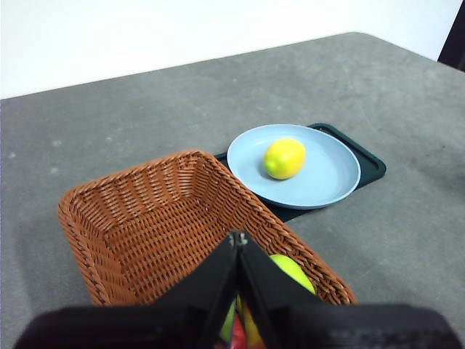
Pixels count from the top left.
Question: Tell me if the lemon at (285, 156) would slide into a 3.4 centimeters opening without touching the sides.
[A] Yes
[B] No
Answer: B

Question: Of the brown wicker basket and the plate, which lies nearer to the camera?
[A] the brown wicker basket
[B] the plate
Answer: A

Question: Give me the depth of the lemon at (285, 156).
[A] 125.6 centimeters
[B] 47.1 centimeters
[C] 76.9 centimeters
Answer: B

